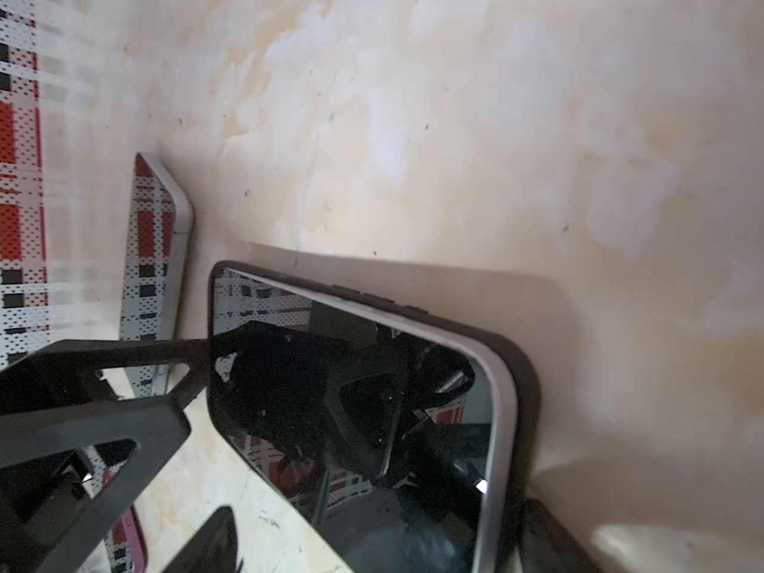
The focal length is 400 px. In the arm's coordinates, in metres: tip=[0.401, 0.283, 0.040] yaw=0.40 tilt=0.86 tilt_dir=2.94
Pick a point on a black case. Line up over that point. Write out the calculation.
Black case: at (526, 424)
Where the gripper would land: (402, 509)
Offset right in the image ≈ 0.029 m
Offset up in the image ≈ 0.026 m
Image right, in the arm's axes = (cos(yaw), sin(yaw)) = (cos(0.40), sin(0.40)) = (0.921, 0.389)
Image up, in the arm's axes = (-sin(yaw), cos(yaw)) = (-0.389, 0.921)
Move = offset right · image right + offset up · image up = 0.029 · (0.921, 0.389) + 0.026 · (-0.389, 0.921) = (0.017, 0.035) m
Goal = tip + move = (0.401, 0.283) + (0.017, 0.035) = (0.418, 0.318) m
Distance to move = √(0.017² + 0.035²) = 0.039 m
Lined up before the move (within 0.02 m)? 0.039 ≥ 0.02, so no
